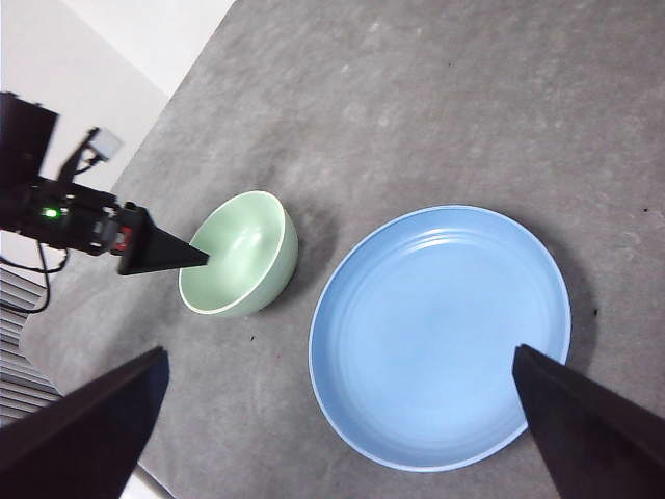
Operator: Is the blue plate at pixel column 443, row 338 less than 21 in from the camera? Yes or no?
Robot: Yes.
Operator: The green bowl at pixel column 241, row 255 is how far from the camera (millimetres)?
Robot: Roughly 532 mm.
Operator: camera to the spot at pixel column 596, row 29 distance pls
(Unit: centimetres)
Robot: Roughly 41.6 cm.
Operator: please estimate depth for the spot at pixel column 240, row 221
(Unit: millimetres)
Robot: Roughly 540 mm.
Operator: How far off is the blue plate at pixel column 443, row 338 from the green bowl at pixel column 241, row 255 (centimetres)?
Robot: Roughly 27.0 cm.
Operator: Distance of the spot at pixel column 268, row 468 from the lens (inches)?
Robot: Roughly 15.0 in.
